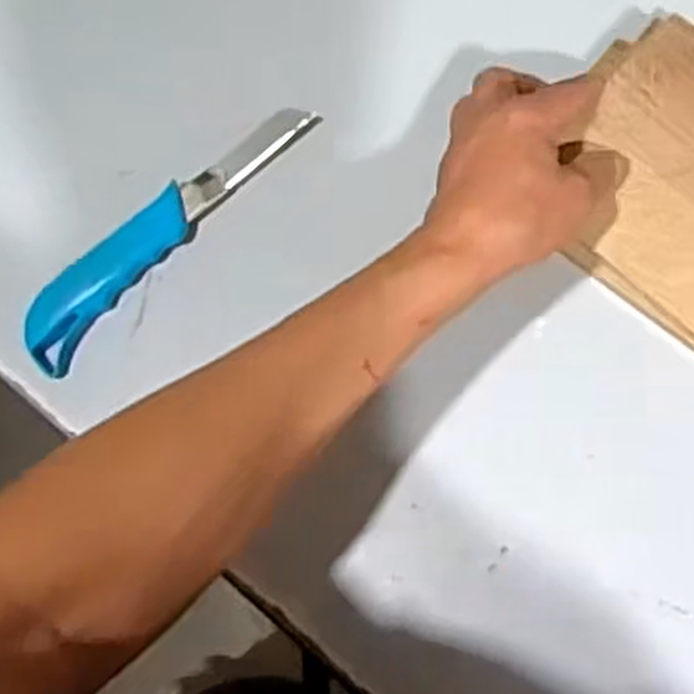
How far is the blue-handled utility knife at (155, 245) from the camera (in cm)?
58.6
